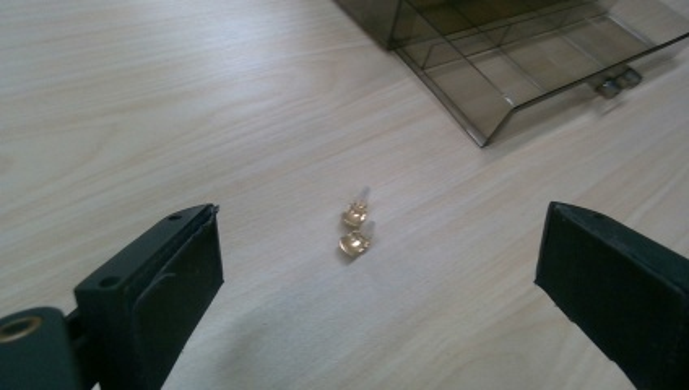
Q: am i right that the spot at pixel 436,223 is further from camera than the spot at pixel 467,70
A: no
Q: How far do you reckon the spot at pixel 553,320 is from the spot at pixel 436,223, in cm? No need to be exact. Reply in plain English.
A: Straight-line distance, the spot at pixel 553,320 to the spot at pixel 436,223: 6 cm.
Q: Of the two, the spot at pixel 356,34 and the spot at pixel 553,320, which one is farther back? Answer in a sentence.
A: Seen from the camera, of the spot at pixel 356,34 and the spot at pixel 553,320 the further one is the spot at pixel 356,34.
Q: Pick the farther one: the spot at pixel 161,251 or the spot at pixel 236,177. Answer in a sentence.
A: Depth comparison of the spot at pixel 161,251 and the spot at pixel 236,177: the farther is the spot at pixel 236,177.
